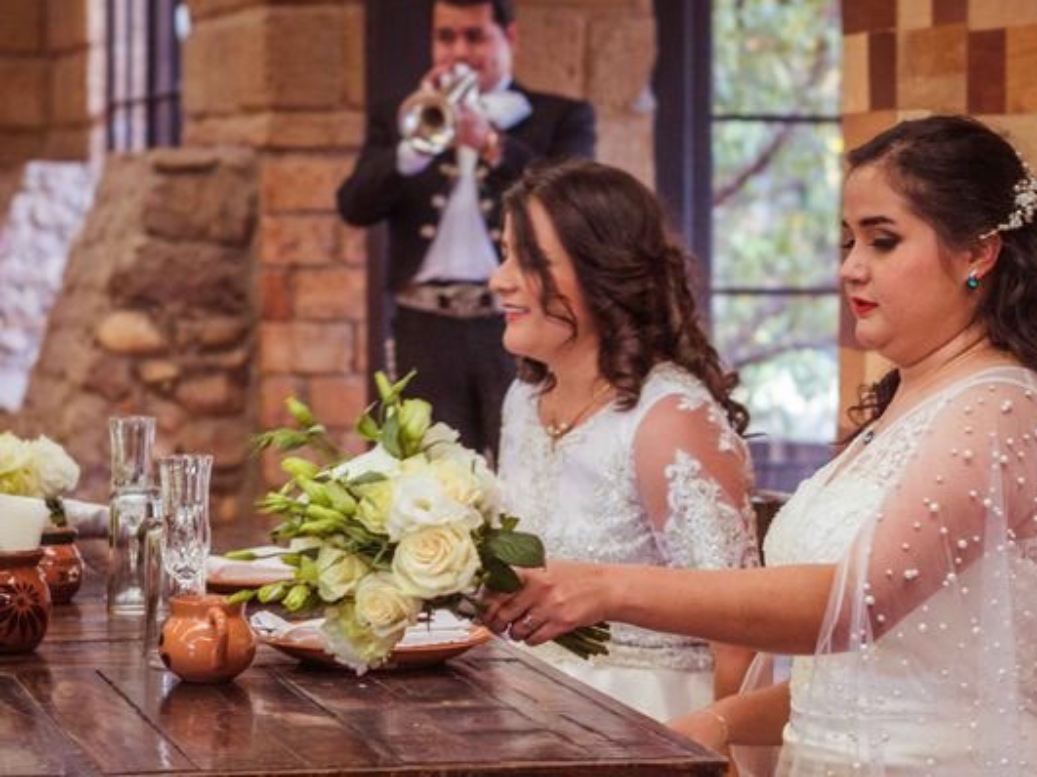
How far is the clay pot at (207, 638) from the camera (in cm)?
345.2
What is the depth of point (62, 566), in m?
4.245
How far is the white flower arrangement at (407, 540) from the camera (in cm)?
333.5
